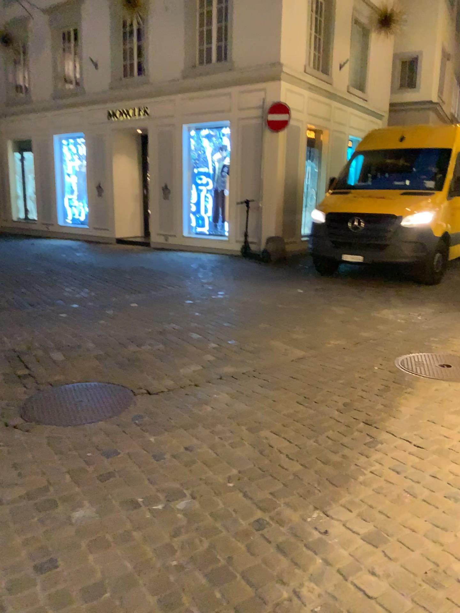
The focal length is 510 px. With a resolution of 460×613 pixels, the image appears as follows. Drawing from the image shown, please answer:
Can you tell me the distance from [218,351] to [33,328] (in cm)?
189

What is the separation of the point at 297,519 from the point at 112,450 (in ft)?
3.62

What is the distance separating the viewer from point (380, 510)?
85.1 inches

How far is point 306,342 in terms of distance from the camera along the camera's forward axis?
4691 millimetres

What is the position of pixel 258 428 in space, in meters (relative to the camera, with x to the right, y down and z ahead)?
(0.17, 0.75, 2.95)

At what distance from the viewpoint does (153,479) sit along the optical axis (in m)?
2.43

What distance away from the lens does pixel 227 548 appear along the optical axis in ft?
6.34

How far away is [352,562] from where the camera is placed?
1.85 m

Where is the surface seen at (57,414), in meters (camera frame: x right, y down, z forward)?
(-1.08, 0.72, 3.20)

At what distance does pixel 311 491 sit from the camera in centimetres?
231

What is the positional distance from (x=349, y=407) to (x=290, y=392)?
438mm

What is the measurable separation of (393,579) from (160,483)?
1090 mm

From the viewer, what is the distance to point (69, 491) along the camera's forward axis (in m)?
2.33

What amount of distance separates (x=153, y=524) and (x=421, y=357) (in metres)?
2.96

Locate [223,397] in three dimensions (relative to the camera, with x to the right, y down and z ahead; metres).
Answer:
(-0.04, 0.66, 3.43)

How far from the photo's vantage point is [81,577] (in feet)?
5.83

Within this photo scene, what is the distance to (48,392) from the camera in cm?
354

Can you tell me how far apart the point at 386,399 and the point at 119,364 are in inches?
80.9
